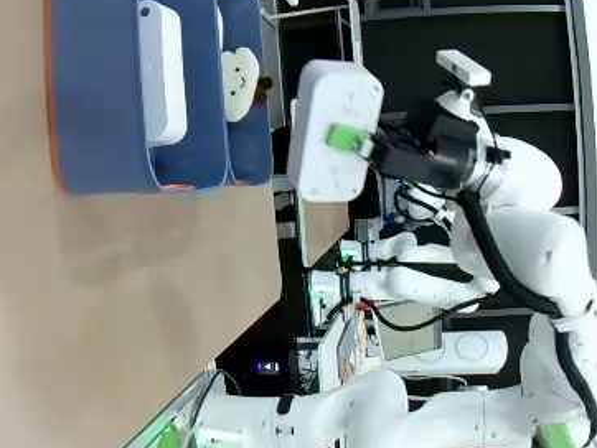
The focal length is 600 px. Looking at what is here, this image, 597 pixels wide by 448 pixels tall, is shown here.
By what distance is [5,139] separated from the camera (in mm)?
416

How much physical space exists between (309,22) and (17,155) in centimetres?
400.9

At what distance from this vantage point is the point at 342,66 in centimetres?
55.7

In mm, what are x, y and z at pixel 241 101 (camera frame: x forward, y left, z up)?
(765, 75, 160)

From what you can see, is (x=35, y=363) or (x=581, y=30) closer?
(x=35, y=363)

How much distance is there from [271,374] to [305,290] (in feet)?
2.677

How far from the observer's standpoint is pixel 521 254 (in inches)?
25.72

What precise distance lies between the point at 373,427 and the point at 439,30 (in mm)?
4061

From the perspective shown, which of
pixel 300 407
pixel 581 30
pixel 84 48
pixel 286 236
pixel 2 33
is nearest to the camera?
pixel 2 33

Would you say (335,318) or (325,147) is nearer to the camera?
(325,147)

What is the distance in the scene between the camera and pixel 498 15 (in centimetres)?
429.7

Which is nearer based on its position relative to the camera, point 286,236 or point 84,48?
point 84,48

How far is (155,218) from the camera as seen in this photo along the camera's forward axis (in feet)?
2.215

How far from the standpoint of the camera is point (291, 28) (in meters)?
4.212

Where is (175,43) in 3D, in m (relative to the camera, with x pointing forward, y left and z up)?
(0.549, 0.118, 0.174)

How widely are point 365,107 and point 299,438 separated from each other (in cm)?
67.2

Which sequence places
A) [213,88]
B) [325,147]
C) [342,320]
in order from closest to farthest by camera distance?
[325,147] → [213,88] → [342,320]

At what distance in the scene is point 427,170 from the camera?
594 mm

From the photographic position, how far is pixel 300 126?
566mm

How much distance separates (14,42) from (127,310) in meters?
0.289

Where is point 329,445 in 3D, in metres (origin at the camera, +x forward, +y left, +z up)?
(1.027, -0.052, -0.399)

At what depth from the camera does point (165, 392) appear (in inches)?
25.77

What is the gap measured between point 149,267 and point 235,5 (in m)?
0.390
